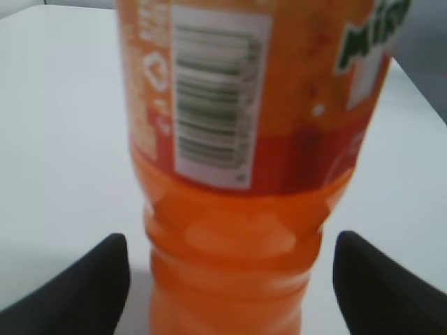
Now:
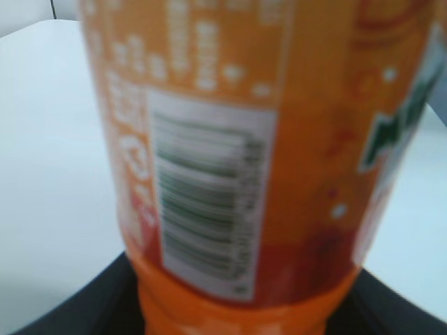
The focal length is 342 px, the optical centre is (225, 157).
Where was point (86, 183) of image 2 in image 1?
[87, 158]
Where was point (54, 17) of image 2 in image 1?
[45, 3]
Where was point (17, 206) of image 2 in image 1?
[21, 179]
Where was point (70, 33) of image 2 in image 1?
[62, 17]
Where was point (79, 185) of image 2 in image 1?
[80, 160]
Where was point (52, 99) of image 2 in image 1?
[49, 80]
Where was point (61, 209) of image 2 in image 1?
[63, 181]
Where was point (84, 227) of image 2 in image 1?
[87, 198]
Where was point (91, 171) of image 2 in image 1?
[90, 147]
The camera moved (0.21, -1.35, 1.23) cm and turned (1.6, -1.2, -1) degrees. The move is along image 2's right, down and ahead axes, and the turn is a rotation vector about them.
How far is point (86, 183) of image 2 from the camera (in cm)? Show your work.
Same point in image 1: (87, 158)
Lens distortion: small
With the camera's turn undone = (87, 158) rotated by (-1.6, 1.2, 1) degrees = (95, 165)
Disparity in y = 165 − 183 = -18 px
Pixels from centre = 165 − 157 = 8 px
Depth = (focal length × move down − pixels from centre × move ahead) ÷ disparity = (342 × (-1.35) − 8 × 1.23) ÷ (-18) = (-461.7 − 9.84) ÷ (-18) = -471.54 ÷ (-18) = 26.2 cm
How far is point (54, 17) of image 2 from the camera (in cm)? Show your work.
Same point in image 1: (45, 3)
Lens distortion: small
With the camera's turn undone = (45, 3) rotated by (-1.6, 1.2, 1) degrees = (59, 13)
Disparity in x = 59 − 54 = 5 px, too small to triangulate
Depth ≈ 59.5 cm
